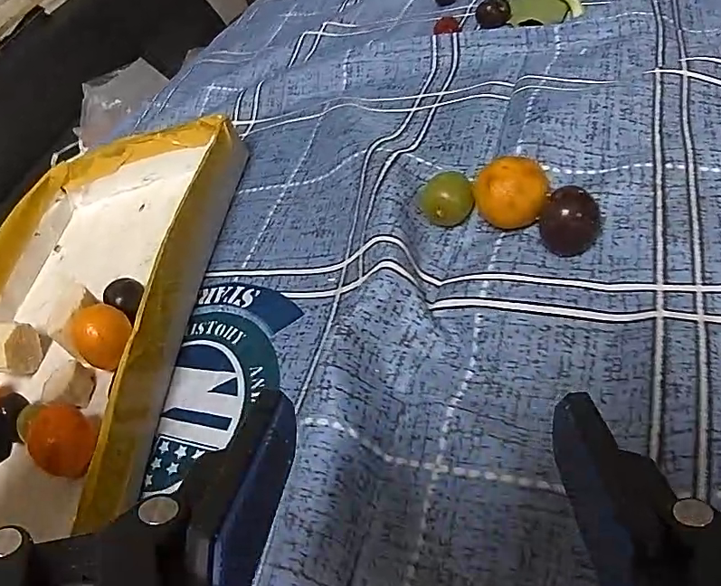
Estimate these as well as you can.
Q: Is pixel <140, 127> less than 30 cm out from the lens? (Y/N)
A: N
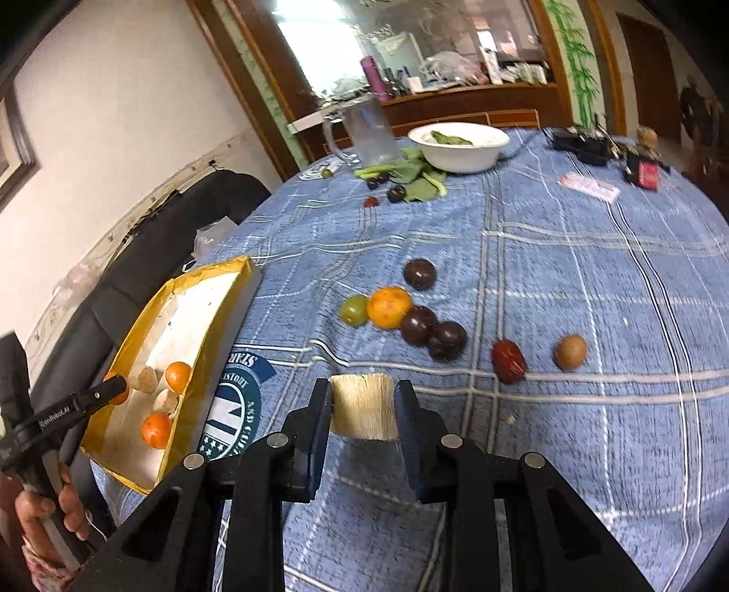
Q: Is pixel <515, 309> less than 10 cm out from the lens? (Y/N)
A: N
